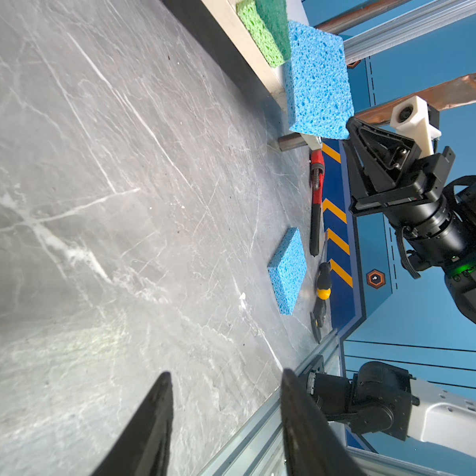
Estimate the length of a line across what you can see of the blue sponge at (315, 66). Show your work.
Actual size: about 12.1 cm
Edges: (312, 27), (323, 137)
Size in the image = sqrt((323 - 312)^2 + (137 - 27)^2) = 111 px
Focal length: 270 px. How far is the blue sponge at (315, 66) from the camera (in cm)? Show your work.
Distance = focal length * actual size / size in the image = 270 * 12.1 / 111 = 29.4 cm
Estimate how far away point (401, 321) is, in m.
0.650
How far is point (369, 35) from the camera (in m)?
0.729
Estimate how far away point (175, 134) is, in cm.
21.9
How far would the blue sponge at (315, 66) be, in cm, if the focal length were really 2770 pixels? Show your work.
Distance = focal length * actual size / size in the image = 2770 * 12.1 / 111 = 302.0 cm
